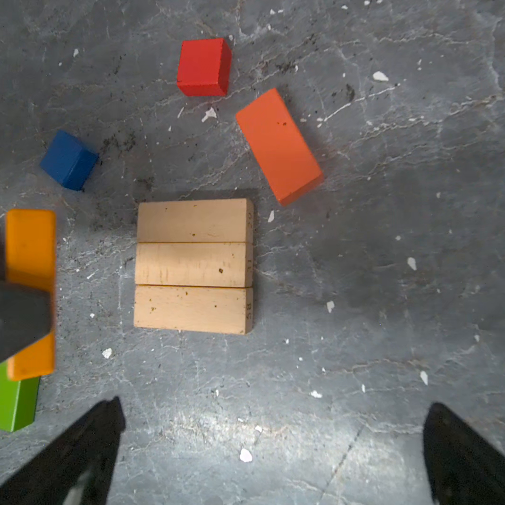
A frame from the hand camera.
> Which horizontal and vertical shift centers the end effector on the blue cube at column 69, row 161?
139 mm left and 31 mm up.
> To get the tool pointing straight at the red cube at column 204, row 64, which way do I go and by how much?
About 40 mm left and 87 mm up.
> Robot, is the yellow-orange block at column 28, row 224 under 50 mm from your finger tips? Reply YES or NO.
NO
> how far do the fingers have to go forward to get to the blue cube at column 69, row 161
Still 162 mm.
